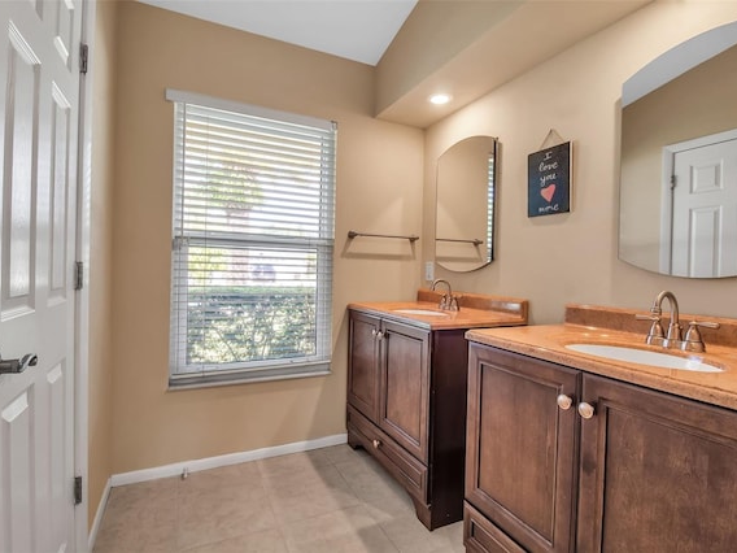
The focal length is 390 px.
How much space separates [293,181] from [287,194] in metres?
0.09

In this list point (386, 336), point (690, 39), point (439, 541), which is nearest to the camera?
point (690, 39)

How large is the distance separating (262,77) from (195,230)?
1025mm

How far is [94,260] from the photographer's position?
1.60 m

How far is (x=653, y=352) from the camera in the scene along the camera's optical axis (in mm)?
1269

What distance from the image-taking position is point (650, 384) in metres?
0.89

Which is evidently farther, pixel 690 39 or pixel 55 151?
pixel 690 39

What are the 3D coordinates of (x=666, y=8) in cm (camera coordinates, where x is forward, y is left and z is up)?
(146, -113, 101)

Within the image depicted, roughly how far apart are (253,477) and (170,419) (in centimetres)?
57

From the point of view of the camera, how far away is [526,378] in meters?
1.24

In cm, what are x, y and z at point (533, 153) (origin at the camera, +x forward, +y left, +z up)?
(195, -84, 62)

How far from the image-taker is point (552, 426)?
115cm

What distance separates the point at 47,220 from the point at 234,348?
1.36 metres

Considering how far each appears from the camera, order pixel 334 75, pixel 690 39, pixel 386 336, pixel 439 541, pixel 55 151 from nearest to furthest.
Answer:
pixel 55 151, pixel 690 39, pixel 439 541, pixel 386 336, pixel 334 75

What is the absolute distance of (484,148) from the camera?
2270 mm

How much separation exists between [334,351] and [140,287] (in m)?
1.20

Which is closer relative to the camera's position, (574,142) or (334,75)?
(574,142)

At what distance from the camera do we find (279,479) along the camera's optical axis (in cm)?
214

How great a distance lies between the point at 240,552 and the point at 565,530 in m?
1.25

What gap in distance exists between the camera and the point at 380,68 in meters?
2.61

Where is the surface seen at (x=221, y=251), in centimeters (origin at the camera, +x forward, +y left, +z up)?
(225, 86, 15)

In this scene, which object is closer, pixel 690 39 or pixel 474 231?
pixel 690 39

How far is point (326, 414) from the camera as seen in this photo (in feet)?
8.42
